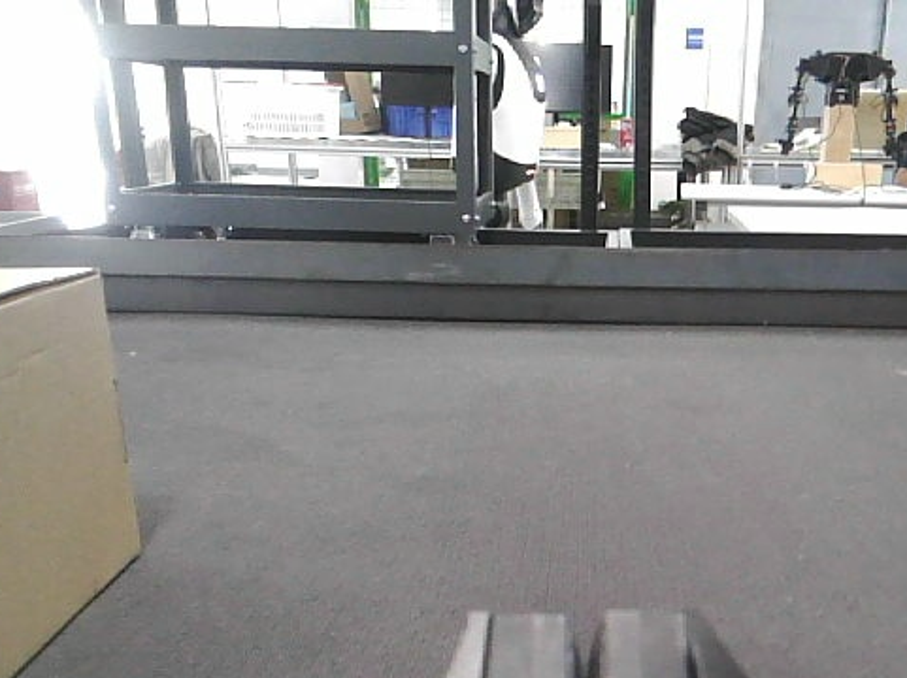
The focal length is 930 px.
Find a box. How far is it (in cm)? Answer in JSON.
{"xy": [53, 503], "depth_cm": 42.1}
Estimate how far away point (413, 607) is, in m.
0.451
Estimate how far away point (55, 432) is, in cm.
42.2
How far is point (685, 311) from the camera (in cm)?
100.6
